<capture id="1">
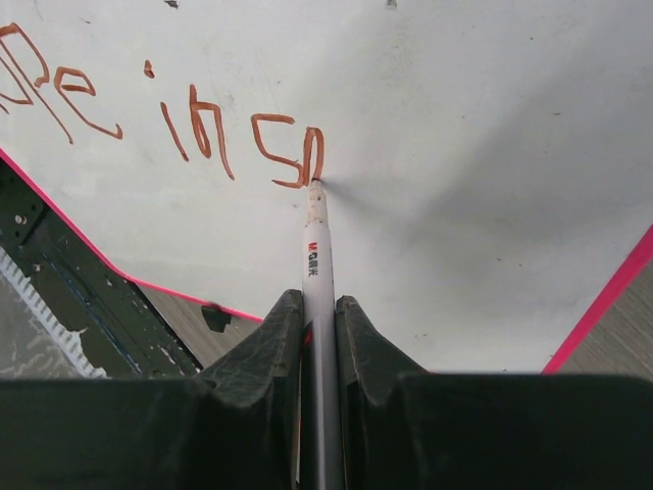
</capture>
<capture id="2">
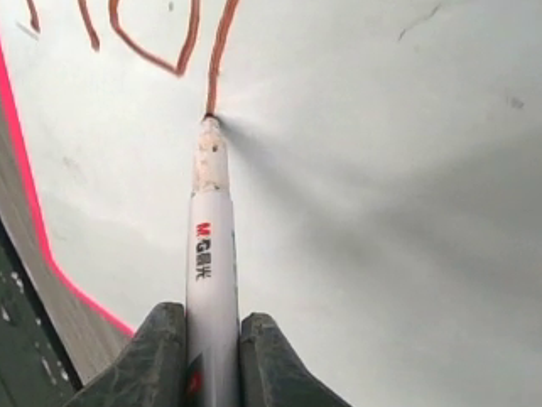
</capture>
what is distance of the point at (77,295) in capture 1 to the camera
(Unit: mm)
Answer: 460 mm
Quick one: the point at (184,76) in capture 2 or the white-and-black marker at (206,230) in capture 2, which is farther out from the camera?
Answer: the point at (184,76) in capture 2
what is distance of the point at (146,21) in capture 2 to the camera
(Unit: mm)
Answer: 171 mm
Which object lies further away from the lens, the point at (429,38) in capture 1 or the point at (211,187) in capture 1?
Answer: the point at (211,187) in capture 1
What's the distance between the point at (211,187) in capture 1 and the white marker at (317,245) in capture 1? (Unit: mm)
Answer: 101 mm
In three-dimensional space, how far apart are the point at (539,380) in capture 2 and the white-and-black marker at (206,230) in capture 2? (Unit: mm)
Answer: 94 mm
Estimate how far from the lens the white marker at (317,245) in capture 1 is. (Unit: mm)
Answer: 151 mm
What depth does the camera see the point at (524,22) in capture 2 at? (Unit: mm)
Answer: 115 mm
